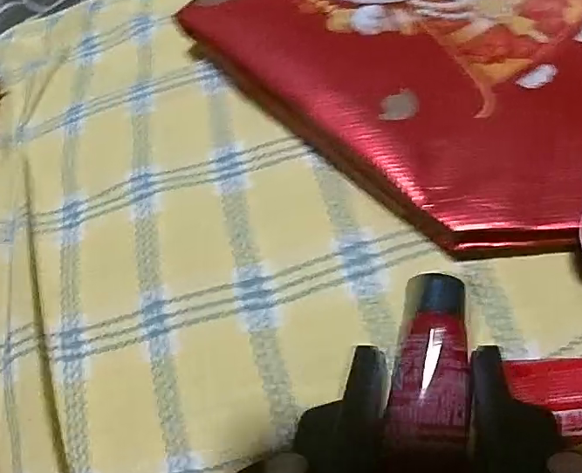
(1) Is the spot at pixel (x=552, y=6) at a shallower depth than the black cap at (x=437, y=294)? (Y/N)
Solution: N
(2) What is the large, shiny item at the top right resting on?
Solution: A checked cloth
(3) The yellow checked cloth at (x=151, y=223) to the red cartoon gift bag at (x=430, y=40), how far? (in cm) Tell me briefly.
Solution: My estimate is 10.3 centimetres.
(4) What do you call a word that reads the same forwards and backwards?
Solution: A palindrome
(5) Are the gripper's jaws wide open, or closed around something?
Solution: Closed around something
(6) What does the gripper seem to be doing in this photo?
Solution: Picking up or holding a small bottle
